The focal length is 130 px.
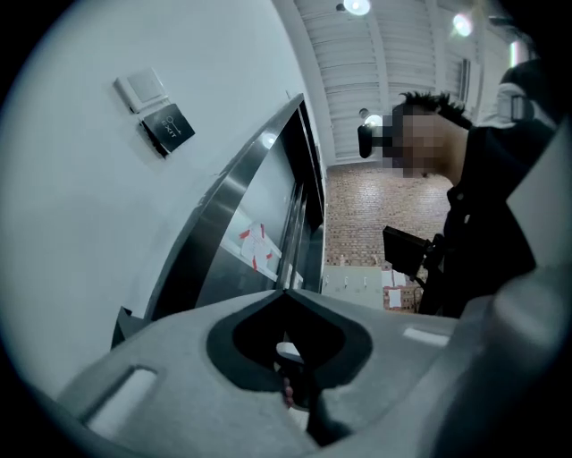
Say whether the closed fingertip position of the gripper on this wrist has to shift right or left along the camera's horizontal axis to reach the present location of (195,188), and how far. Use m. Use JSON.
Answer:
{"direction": "left", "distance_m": 0.211}

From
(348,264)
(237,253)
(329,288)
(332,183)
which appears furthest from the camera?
(332,183)

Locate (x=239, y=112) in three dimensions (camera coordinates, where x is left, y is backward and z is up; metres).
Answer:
(0.174, -0.388, 0.415)

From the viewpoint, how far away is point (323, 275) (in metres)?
2.046

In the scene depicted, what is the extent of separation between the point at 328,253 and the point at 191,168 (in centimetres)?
272.8

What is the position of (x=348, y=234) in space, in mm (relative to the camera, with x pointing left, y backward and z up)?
(-1344, -2813, -183)

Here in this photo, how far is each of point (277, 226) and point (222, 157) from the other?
83.0 centimetres

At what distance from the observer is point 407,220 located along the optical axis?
2.590 meters

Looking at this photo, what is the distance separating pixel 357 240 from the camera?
267.5 centimetres

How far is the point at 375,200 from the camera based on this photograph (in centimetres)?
320.3

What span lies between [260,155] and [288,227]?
0.932m

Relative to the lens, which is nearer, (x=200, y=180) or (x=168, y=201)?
(x=168, y=201)

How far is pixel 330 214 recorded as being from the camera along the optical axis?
10.909 ft

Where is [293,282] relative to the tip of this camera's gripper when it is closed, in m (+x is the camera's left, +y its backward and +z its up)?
(-0.055, -1.122, -0.480)

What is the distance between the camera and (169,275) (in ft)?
0.543

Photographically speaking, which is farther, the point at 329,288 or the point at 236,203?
the point at 329,288

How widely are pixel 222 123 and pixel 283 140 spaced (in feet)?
3.962

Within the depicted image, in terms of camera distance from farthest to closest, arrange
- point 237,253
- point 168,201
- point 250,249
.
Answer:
point 250,249, point 237,253, point 168,201

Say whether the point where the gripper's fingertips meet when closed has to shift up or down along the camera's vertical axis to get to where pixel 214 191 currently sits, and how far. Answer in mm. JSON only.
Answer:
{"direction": "up", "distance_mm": 128}

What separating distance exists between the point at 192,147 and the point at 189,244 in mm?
222

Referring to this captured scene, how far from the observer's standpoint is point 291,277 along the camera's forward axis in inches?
48.75

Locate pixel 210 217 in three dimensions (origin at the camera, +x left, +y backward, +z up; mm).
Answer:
(155, -252, 18)

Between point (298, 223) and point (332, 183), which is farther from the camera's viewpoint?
point (332, 183)

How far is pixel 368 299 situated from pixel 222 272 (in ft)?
6.548

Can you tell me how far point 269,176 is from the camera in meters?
1.029

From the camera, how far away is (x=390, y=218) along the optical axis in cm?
275.2

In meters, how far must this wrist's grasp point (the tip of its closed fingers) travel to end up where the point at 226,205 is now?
0.258
